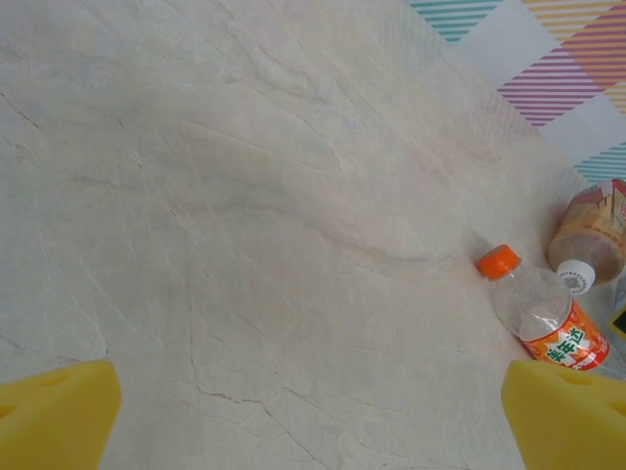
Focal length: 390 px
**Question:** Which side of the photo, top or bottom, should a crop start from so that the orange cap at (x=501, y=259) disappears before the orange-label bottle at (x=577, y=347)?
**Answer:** Top

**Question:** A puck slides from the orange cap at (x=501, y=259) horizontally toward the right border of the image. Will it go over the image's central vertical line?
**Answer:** No

